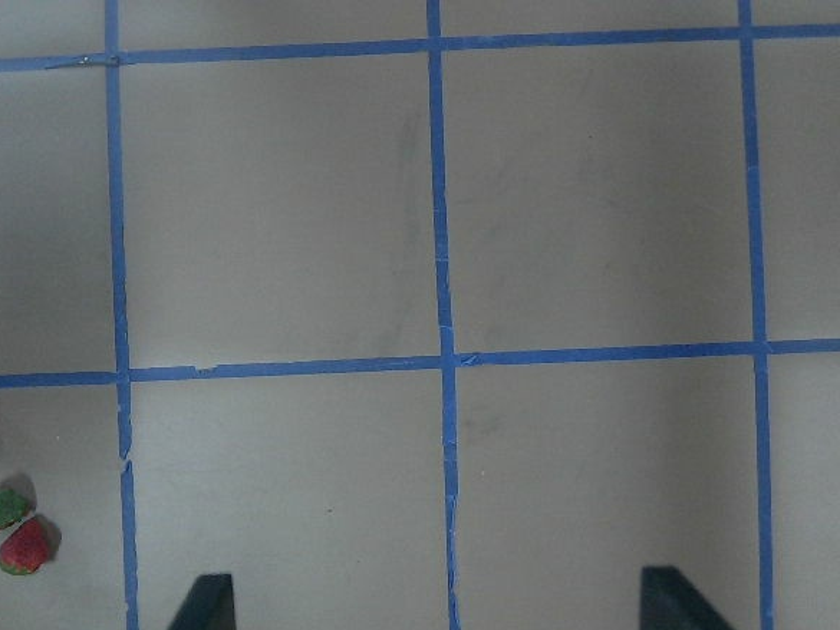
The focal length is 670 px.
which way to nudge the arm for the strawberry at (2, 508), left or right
Left
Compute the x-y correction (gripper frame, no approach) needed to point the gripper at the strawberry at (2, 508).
Left: 11.3 inches, down: 3.6 inches
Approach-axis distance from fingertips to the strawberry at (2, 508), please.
12.0 inches
